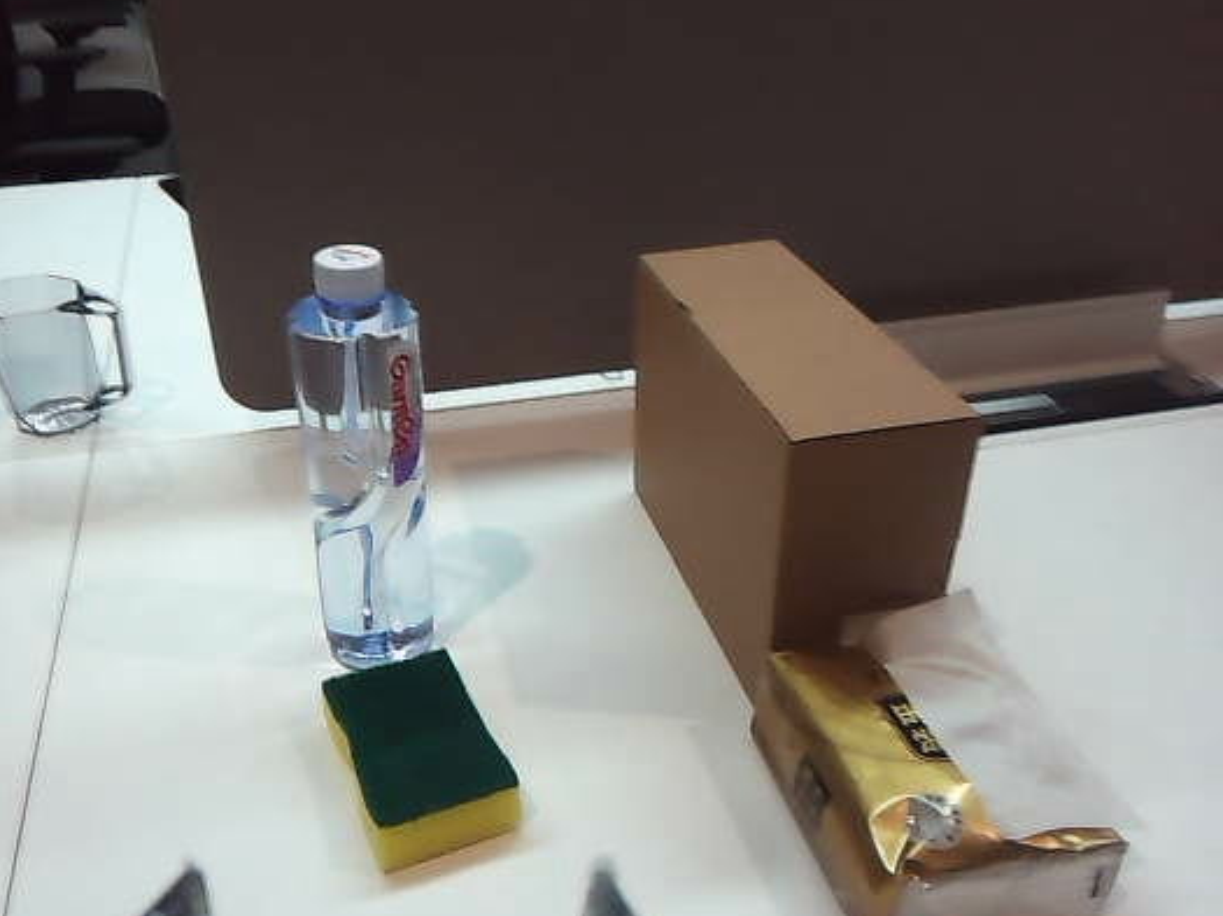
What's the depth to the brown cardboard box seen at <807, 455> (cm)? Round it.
The brown cardboard box seen at <807, 455> sits about 47 centimetres away.

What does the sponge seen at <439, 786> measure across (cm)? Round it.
roughly 7 centimetres

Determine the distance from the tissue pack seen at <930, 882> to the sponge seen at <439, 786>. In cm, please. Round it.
21 centimetres or so.

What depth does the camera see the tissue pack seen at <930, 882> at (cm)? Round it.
Estimated at 41 centimetres.

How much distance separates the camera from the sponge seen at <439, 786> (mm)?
It's 487 millimetres away.

